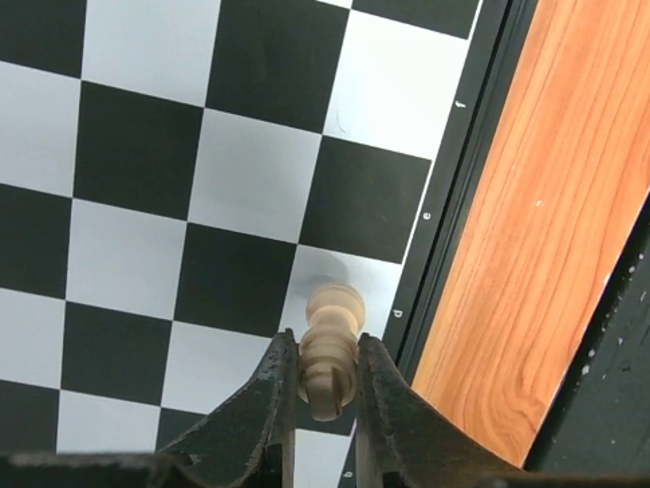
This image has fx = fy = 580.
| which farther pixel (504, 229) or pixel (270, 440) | pixel (504, 229) |
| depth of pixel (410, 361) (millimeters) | 204 |
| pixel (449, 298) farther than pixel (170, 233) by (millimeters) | 34 |
